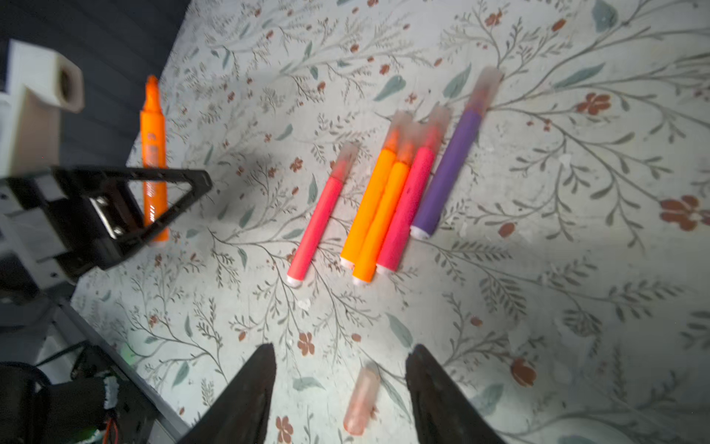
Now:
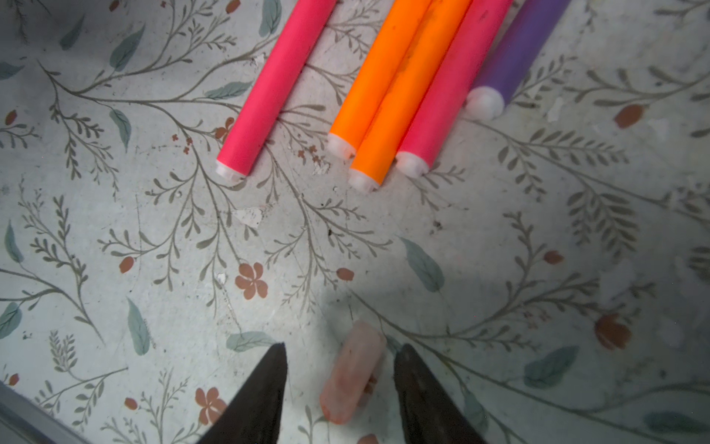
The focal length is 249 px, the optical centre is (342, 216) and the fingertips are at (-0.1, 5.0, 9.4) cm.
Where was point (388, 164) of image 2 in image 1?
[373, 270]
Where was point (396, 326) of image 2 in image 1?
[387, 371]
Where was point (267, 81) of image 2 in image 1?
[311, 228]
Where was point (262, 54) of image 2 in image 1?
[309, 213]
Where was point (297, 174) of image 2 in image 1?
[328, 277]
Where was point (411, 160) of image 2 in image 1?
[381, 268]
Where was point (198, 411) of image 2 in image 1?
[277, 433]
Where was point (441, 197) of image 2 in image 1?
[405, 286]
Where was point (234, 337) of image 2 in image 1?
[297, 381]
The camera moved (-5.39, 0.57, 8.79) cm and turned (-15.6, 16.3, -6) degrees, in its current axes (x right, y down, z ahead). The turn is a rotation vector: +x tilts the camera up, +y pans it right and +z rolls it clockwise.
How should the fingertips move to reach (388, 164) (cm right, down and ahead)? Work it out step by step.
In image 1: (373, 270)
Lens distortion: small
Without the rotation = (373, 270) rotated by (15.6, -16.3, 6) degrees = (299, 200)
Parallax in x = 299 - 388 = -89 px
Pixels from centre = 299 - 342 = -43 px
Depth = (focal length * move right - pixels from centre * move ahead) / parallax = (249 * (-5.39) - (-43) * 8.79) / (-89) = (-1342.11 - (-377.97)) / (-89) = -964.14 / (-89) = 10.8 cm
Right of the camera ~ 2.0 cm
Down from the camera ~ -2.1 cm
From the fingertips = (right, down, depth) - fingertips = (2.0, -2.1, 10.8) - (-0.1, 5.0, 9.4) = (2.1, -7.1, 1.4) cm
Between the fingers? no
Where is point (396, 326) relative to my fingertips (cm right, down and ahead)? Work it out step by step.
In image 1: (387, 371)
Lens distortion: small
Without the rotation = (387, 371) rotated by (15.6, -16.3, 6) degrees = (303, 288)
Parallax in x = 303 - 396 = -93 px
Pixels from centre = 303 - 342 = -39 px
Depth = (focal length * move right - pixels from centre * move ahead) / parallax = (249 * (-5.39) - (-39) * 8.79) / (-93) = (-1342.11 - (-342.81)) / (-93) = -999.3 / (-93) = 10.7 cm
Right of the camera ~ 2.3 cm
Down from the camera ~ 4.4 cm
From the fingertips = (right, down, depth) - fingertips = (2.3, 4.4, 10.7) - (-0.1, 5.0, 9.4) = (2.4, -0.6, 1.3) cm
Between the fingers? maybe
